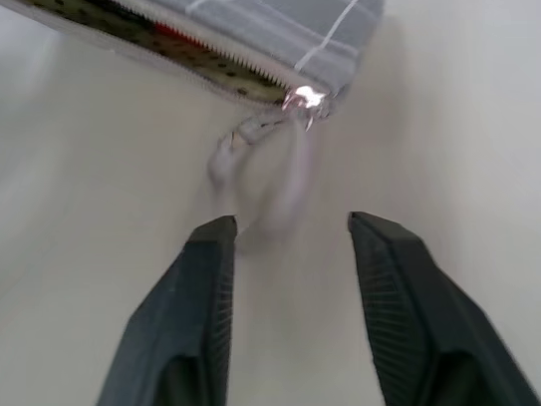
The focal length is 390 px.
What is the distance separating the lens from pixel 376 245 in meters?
0.079

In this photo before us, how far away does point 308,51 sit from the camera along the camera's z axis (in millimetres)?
115

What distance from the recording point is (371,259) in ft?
0.268

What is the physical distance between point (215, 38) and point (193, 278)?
72 mm

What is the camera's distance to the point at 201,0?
112mm

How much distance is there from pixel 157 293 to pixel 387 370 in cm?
4.4

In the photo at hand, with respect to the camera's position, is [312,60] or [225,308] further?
[312,60]

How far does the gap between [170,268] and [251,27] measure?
0.075 metres

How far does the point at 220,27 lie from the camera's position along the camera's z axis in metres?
0.108

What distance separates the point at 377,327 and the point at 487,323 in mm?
22

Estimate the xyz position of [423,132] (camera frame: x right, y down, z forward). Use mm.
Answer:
(68, -31, 172)

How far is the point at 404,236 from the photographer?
0.255 ft

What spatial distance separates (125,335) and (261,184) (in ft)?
0.338

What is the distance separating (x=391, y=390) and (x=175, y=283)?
1.71 inches

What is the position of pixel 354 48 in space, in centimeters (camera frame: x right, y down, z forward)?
(2.8, -5.2, 12.9)

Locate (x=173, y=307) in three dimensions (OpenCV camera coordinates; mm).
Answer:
(-16, 17, 64)

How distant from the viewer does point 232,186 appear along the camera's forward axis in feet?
0.539

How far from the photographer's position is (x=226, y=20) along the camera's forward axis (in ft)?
0.359

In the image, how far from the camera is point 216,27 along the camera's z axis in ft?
0.355
